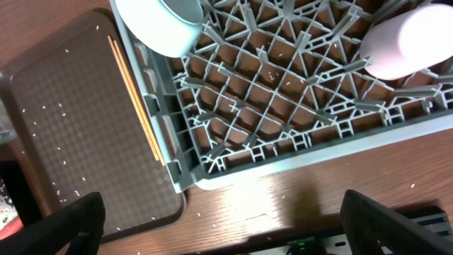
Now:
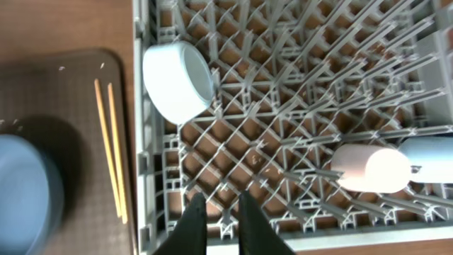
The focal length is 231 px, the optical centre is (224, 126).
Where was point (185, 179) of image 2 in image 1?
[204, 112]
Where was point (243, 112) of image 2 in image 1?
[246, 27]
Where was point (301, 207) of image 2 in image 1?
[333, 112]
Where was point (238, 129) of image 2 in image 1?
[244, 47]
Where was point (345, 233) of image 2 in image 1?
[391, 128]
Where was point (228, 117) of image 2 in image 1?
[230, 37]
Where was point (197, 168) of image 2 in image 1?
[214, 100]
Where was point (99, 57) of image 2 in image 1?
[93, 19]
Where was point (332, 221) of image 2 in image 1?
[375, 120]
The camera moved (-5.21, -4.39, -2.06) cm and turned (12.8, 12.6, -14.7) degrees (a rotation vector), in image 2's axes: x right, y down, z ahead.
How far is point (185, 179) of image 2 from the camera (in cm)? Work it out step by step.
In image 1: (204, 112)
Lens distortion: small
With the camera's turn undone = (204, 112) rotated by (-12.8, -12.6, 14.7) degrees = (149, 152)
Shift in x = 149 − 185 = -36 px
Pixels from centre = 149 − 224 = -75 px
Depth = (focal length × move right − pixels from centre × move ahead) ÷ shift = (231 × (-5.21) − (-75) × (-2.06)) ÷ (-36) = (-1203.51 − 154.5) ÷ (-36) = -1358.01 ÷ (-36) = 37.7 cm
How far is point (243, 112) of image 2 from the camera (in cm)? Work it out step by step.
In image 1: (246, 27)
Lens distortion: small
With the camera's turn undone = (246, 27) rotated by (-12.8, -12.6, 14.7) degrees = (212, 85)
Shift in x = 212 − 243 = -31 px
Pixels from centre = 212 − 224 = -12 px
Depth = (focal length × move right − pixels from centre × move ahead) ÷ shift = (231 × (-5.21) − (-12) × (-2.06)) ÷ (-31) = (-1203.51 − 24.72) ÷ (-31) = -1228.23 ÷ (-31) = 39.6 cm
